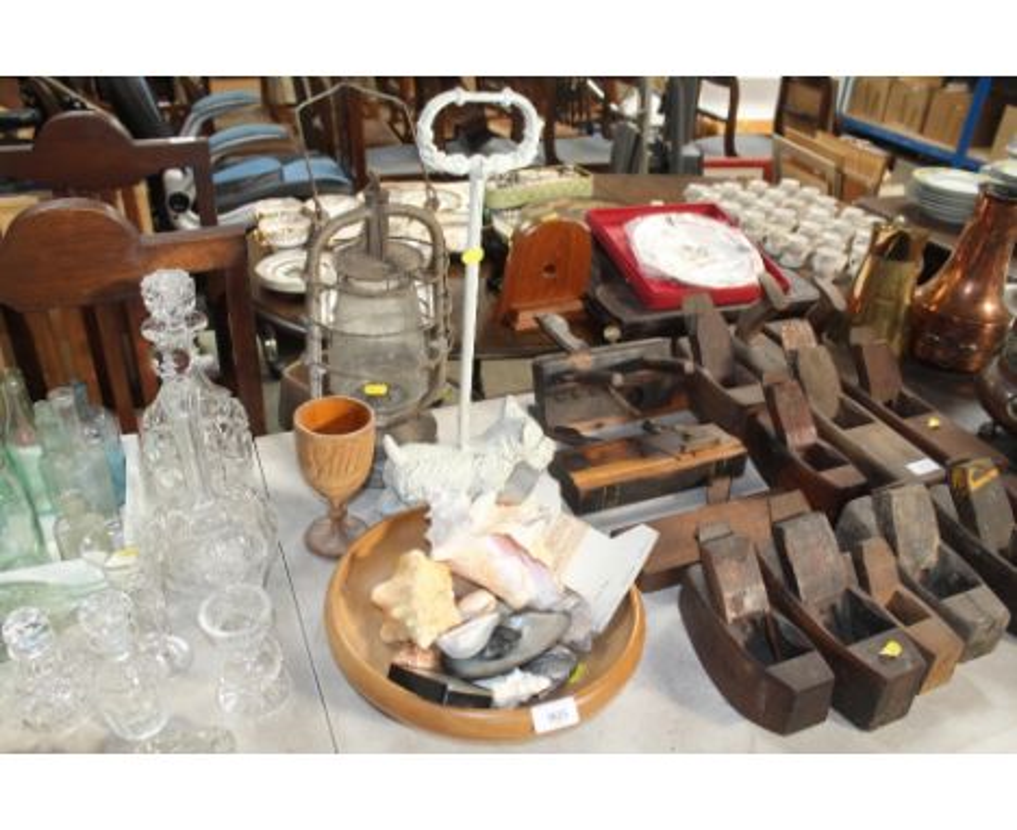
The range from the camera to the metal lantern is 1264 millimetres.
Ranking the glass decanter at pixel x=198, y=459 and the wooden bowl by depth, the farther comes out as the glass decanter.
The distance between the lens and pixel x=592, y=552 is 1170 millimetres.
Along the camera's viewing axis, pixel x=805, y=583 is 1131 millimetres out.
